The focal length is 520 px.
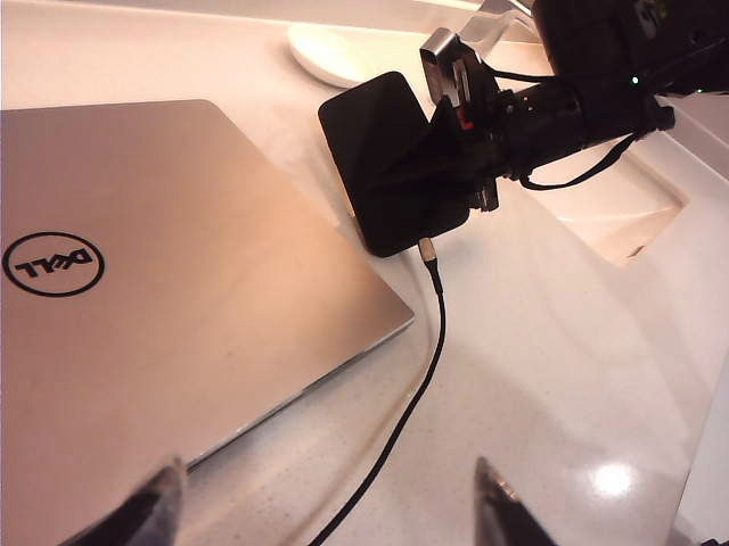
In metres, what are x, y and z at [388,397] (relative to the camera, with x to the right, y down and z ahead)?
(0.009, 0.072, 0.302)

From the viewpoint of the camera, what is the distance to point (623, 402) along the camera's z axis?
1.319 ft

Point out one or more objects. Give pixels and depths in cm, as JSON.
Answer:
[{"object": "closed silver laptop", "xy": [149, 286], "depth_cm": 25.4}, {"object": "small white dish", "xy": [343, 51], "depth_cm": 58.9}, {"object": "black phone", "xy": [382, 149], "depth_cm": 39.1}]

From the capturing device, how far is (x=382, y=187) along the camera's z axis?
0.384 m

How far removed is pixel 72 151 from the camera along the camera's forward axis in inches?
11.46

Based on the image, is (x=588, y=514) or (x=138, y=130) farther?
(x=138, y=130)

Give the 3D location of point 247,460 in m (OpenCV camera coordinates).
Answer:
(-0.059, 0.086, 0.240)

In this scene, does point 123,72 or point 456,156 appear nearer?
point 456,156

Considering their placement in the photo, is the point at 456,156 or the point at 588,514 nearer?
the point at 588,514

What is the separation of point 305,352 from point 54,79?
0.891 ft

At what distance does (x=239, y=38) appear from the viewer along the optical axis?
1.741ft

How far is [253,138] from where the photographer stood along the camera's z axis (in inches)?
16.51

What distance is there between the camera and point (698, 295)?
0.615 metres

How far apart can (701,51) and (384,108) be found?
207 mm

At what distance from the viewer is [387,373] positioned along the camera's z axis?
1.029 ft

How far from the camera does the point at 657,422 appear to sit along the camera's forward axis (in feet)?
1.326

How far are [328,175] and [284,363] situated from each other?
0.703 ft

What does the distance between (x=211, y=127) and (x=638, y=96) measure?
0.284 m
